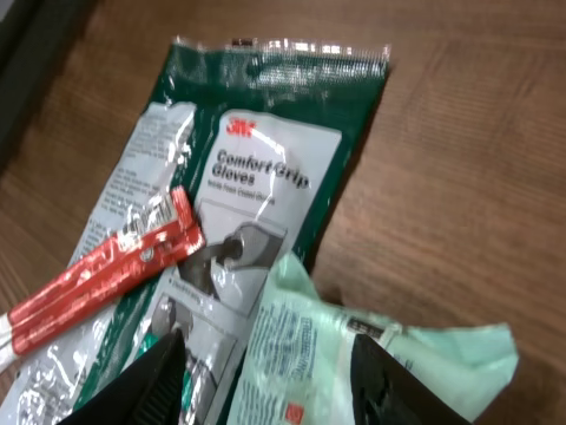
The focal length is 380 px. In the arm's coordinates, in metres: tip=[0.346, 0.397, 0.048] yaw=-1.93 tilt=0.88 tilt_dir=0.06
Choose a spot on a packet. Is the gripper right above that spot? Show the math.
Packet: at (293, 385)
Going straight down, the gripper lands at: (305, 352)
Error right in the picture ≈ -0.006 m
Error up in the picture ≈ -0.010 m
Picture right, in the arm's axes = (cos(yaw), sin(yaw)) = (cos(-1.93), sin(-1.93)) = (-0.352, -0.936)
Picture up, in the arm's axes = (-sin(yaw), cos(yaw)) = (0.936, -0.352)
Move = error right * picture right + error up * picture up = -0.006 * (-0.352, -0.936) + (-0.010) * (0.936, -0.352) = (-0.007, 0.009) m
New position = tip + move = (0.346, 0.397) + (-0.007, 0.009) = (0.339, 0.406) m
Distance to move = sqrt((-0.007)^2 + 0.009^2) = 0.011 m
Lined up (within 0.02 m)? 0.011 < 0.02, so yes
